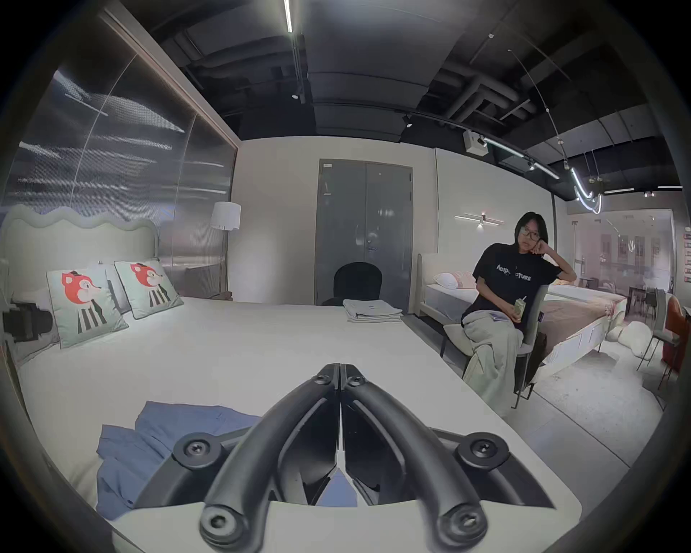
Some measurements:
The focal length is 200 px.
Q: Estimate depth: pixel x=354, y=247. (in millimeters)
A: 2961 mm
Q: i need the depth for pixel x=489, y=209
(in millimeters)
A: 2979 mm
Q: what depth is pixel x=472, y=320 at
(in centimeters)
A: 92.5 cm
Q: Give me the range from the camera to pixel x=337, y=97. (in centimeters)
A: 185.6 cm
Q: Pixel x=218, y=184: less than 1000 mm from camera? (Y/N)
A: N
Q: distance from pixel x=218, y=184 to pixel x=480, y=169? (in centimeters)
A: 439.9 cm
